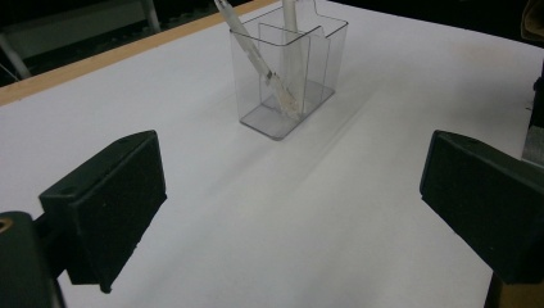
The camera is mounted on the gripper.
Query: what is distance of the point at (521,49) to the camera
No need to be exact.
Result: 45 centimetres
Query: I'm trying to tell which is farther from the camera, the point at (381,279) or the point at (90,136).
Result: The point at (90,136)
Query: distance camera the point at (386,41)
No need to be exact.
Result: 47 centimetres
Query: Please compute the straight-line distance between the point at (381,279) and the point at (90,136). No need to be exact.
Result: 31 centimetres
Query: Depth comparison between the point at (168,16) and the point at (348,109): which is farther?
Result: The point at (168,16)
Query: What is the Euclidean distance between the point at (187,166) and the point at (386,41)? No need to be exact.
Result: 40 centimetres
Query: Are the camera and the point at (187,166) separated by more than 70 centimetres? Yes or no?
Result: No
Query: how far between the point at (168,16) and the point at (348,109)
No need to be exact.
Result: 245 centimetres
